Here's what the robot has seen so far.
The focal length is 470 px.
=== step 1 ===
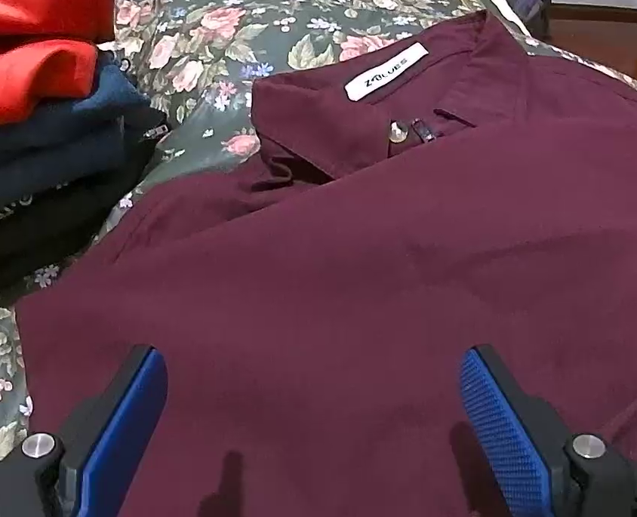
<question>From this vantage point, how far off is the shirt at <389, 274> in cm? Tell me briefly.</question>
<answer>About 20 cm.</answer>
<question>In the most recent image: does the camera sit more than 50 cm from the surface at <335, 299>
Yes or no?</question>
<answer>No</answer>
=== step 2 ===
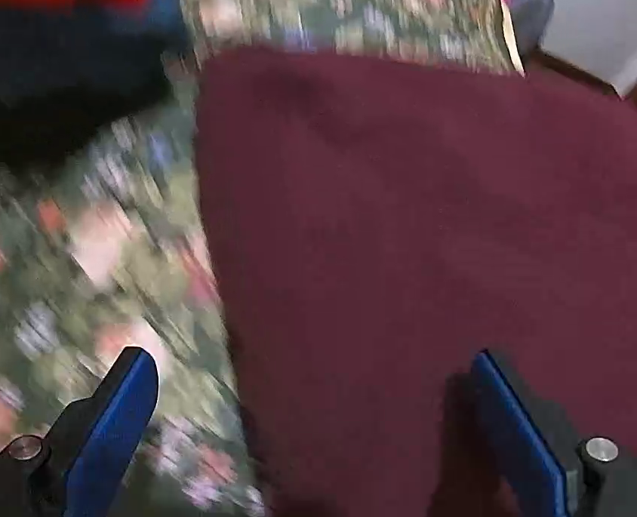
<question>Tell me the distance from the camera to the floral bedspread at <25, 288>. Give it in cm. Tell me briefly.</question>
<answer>Looks like 21 cm.</answer>
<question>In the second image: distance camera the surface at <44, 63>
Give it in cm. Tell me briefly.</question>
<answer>Maybe 19 cm.</answer>
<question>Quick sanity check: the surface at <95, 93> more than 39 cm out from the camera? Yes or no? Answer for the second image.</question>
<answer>No</answer>
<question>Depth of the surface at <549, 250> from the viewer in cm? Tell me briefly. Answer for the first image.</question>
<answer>About 18 cm.</answer>
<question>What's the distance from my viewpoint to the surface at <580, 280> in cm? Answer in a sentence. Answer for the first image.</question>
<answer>It's about 17 cm away.</answer>
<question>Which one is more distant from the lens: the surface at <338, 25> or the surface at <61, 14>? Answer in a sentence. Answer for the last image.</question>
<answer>The surface at <338, 25> is further.</answer>
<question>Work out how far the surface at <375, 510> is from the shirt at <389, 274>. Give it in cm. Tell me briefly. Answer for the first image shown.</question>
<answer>approx 10 cm</answer>
